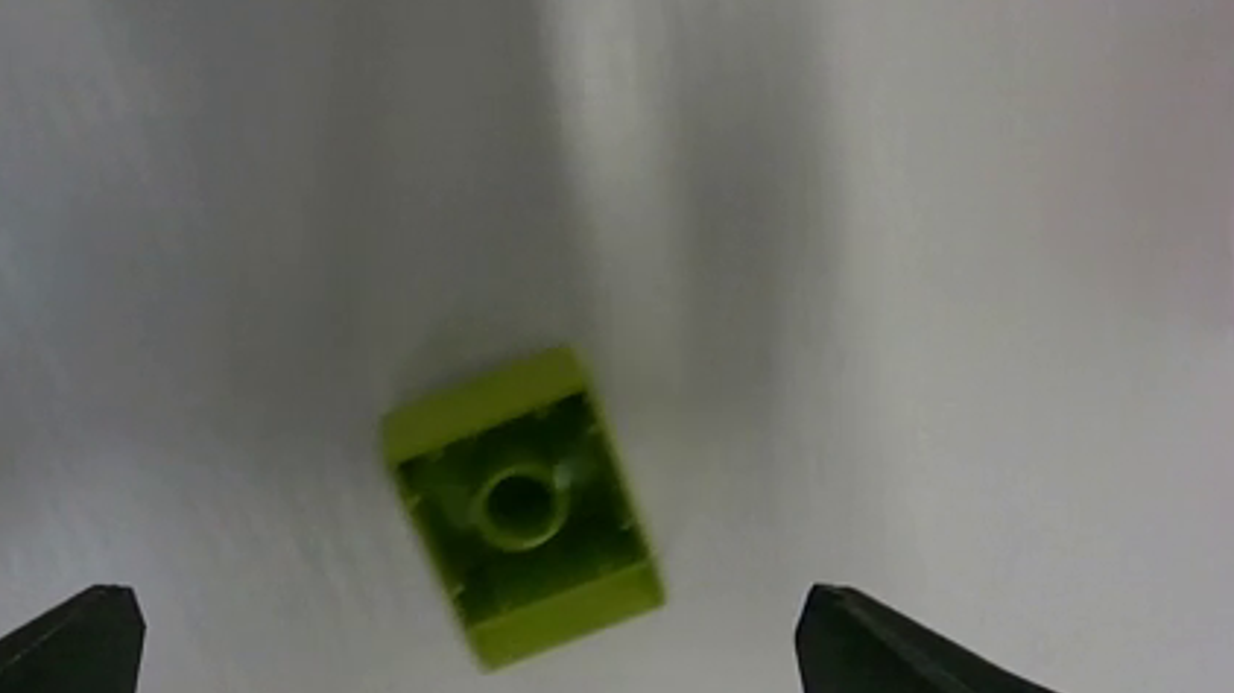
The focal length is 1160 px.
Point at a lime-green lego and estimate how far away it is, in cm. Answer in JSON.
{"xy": [507, 469], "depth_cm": 16.1}
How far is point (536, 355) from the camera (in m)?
0.18
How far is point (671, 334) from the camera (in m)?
0.18
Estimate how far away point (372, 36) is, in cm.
16.0
